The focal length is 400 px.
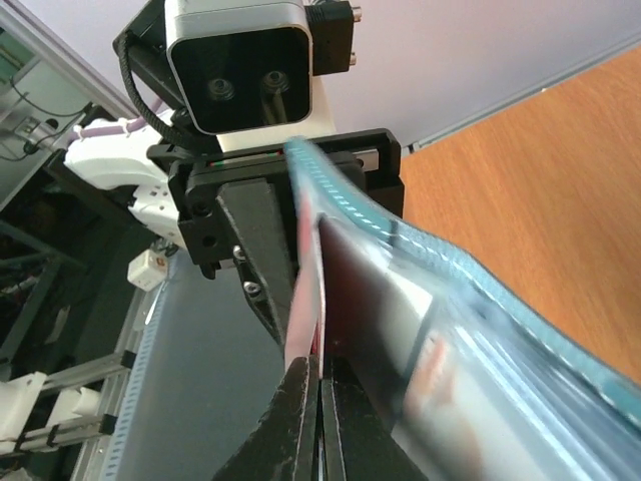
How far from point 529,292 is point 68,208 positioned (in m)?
4.69

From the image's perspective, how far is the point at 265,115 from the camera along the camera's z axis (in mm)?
140

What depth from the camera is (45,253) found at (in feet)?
10.94

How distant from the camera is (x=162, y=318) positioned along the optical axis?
0.76 m

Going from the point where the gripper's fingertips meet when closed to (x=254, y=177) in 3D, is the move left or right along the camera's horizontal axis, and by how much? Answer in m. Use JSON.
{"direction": "left", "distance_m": 0.025}

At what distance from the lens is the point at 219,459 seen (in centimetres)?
50.4

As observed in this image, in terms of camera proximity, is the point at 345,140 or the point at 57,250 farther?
the point at 57,250

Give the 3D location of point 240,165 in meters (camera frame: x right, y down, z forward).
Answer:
(-0.031, -0.029, 0.161)

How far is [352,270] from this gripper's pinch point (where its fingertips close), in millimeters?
27

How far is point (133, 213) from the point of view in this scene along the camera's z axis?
46.6 cm

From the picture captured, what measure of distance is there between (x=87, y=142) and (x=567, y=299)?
1.641 feet

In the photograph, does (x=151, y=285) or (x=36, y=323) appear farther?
(x=36, y=323)

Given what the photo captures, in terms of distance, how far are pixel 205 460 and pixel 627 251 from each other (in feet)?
1.79

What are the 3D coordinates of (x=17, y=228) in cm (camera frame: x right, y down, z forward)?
(-252.2, -7.2, 327.1)

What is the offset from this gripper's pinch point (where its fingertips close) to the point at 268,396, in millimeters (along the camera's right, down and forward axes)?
(-65, 174, 419)

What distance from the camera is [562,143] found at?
1.579 feet

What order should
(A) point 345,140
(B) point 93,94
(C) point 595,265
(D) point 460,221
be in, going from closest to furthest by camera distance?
(A) point 345,140 → (C) point 595,265 → (D) point 460,221 → (B) point 93,94

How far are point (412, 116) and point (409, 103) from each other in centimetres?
2.7

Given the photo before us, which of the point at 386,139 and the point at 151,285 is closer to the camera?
the point at 386,139

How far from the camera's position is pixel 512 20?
54.7cm

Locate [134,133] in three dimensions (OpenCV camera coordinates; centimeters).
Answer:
(-16.5, -9.4, 35.4)

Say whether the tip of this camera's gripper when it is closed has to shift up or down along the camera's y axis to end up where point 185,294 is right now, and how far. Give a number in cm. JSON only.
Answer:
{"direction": "down", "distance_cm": 7.5}

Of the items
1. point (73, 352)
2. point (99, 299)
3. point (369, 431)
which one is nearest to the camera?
point (369, 431)

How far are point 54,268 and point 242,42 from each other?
155.06 inches

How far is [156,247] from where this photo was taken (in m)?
0.93

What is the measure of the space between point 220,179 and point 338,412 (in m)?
0.11

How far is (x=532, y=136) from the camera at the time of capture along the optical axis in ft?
1.68
